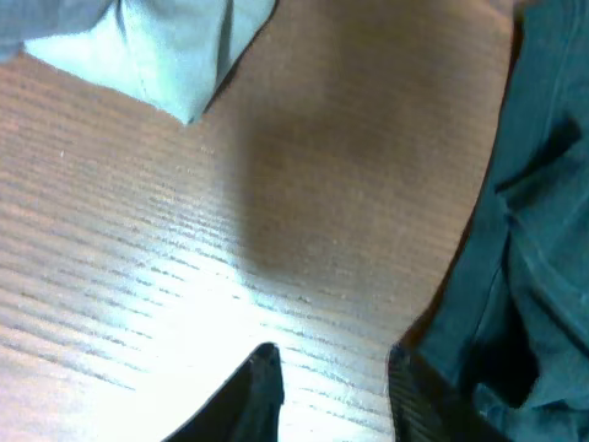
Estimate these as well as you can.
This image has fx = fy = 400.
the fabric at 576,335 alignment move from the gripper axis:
right by 10.7 cm; down by 5.0 cm
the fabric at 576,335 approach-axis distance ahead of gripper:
6.4 cm
